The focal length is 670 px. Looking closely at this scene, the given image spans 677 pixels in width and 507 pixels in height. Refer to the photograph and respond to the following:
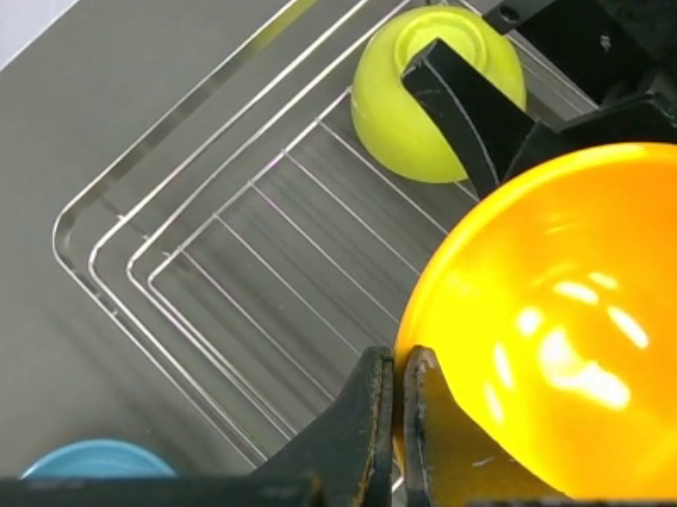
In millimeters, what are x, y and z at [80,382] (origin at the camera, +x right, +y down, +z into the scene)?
(-160, 81, 424)

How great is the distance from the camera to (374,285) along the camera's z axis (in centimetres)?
42.2

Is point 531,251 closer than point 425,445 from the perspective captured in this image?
No

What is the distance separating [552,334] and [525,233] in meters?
0.036

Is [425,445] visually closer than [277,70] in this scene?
Yes

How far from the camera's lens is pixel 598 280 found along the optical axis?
179mm

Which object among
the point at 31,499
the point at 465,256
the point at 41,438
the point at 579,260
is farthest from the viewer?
the point at 41,438

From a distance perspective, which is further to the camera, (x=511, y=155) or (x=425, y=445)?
(x=511, y=155)

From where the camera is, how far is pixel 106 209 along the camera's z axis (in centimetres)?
45.3

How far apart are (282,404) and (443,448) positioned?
0.332 m

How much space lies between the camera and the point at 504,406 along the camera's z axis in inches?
7.10

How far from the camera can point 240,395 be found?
41.2 centimetres

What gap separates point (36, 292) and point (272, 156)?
17.6 centimetres

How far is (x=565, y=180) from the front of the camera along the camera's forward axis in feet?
0.491

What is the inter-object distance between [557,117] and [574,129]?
25.4 centimetres

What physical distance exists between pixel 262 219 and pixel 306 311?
0.068 meters

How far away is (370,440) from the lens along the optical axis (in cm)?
9.2

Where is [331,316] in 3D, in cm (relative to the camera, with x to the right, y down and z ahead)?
(-0.4, 4.0, 42.0)

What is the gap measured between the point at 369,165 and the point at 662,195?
0.296 metres

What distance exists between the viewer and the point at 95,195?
0.455m

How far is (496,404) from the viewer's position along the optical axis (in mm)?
179

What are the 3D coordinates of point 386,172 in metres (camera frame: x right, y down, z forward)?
(0.032, -0.054, 0.442)

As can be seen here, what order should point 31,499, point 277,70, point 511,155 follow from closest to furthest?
1. point 31,499
2. point 511,155
3. point 277,70
